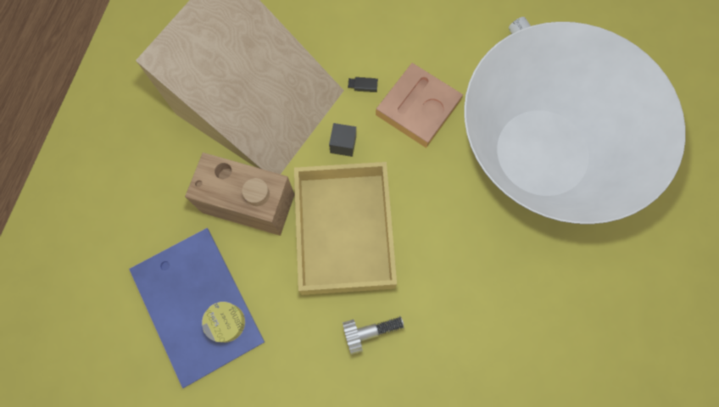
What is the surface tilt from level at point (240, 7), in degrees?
approx. 40 deg

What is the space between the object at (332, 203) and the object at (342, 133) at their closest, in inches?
approx. 1.0 in

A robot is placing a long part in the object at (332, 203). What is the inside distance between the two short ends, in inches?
approx. 5.6 in

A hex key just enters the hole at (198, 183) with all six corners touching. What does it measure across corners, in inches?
approx. 0.3 in

